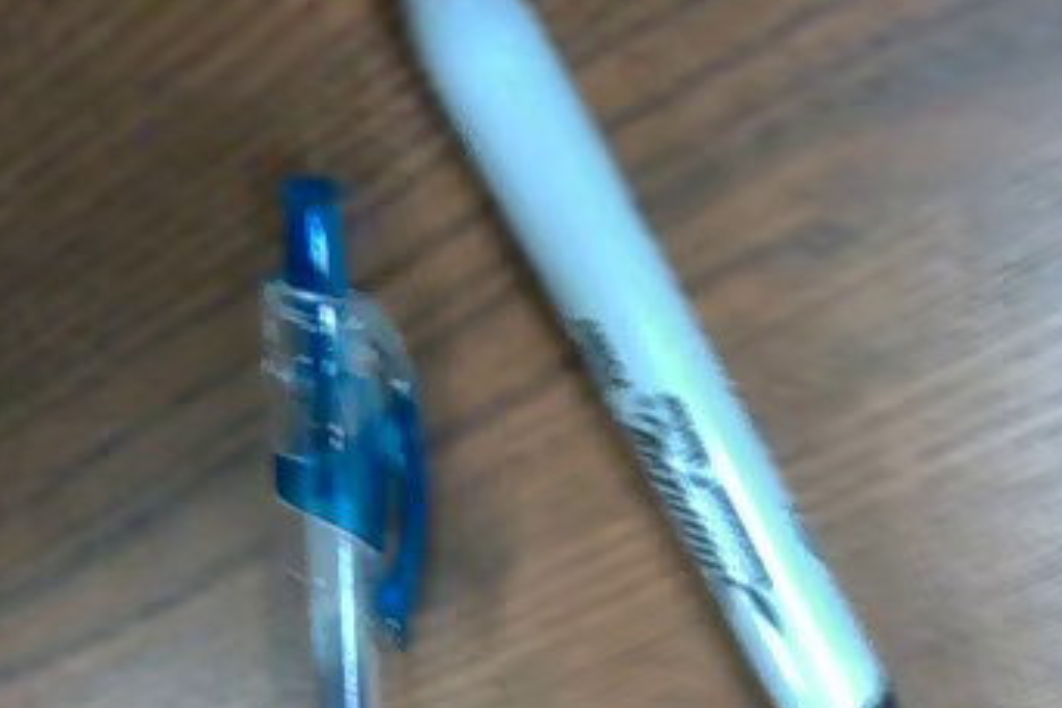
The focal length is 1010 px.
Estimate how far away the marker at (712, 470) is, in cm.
9.7
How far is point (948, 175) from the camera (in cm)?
9.7
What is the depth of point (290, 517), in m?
0.122
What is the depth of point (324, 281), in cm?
10.2
